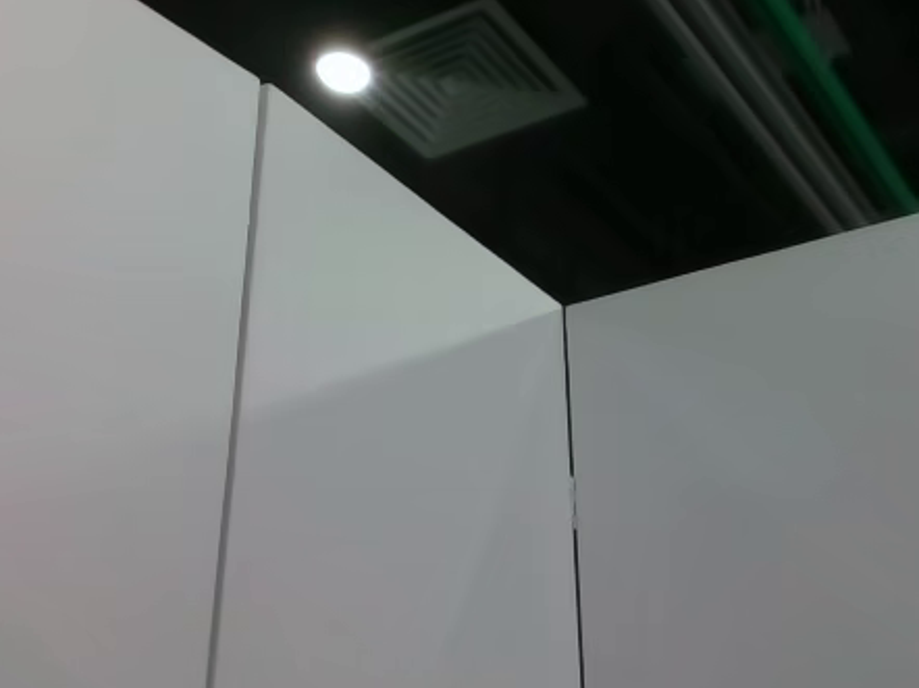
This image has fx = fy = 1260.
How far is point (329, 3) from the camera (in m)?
3.250
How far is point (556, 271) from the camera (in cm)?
484.0
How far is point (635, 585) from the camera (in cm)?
100.2
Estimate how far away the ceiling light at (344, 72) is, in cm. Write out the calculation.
True size ≈ 15.0 cm
Endpoints: (317, 72), (371, 72)
Size in pixels = 371 − 317 = 54 px
Depth = focal length × true size / size in pixels = 1260 × 15.0 / 54 = 350.0 cm
